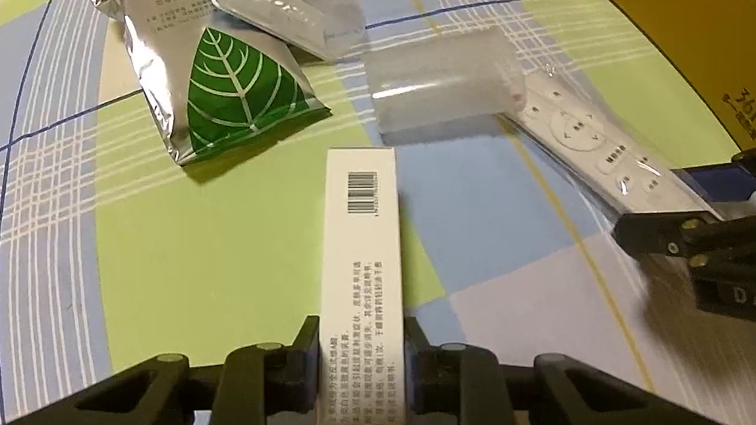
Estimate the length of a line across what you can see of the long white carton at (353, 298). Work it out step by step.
Actual span ≈ 2.5 cm
Edge pixels: (320, 298), (402, 299)
Span in pixels = √((402 − 320)² + (299 − 298)²) = 82 px
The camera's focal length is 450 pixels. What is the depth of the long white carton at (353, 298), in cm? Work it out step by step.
Depth = focal length × actual span ÷ span in pixels = 450 × 2.5 ÷ 82 = 13.7 cm
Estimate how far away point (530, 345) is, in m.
0.173
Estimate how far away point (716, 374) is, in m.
0.159
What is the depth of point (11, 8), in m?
0.302
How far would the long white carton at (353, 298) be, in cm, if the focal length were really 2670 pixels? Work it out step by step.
Depth = focal length × actual span ÷ span in pixels = 2670 × 2.5 ÷ 82 = 81.4 cm
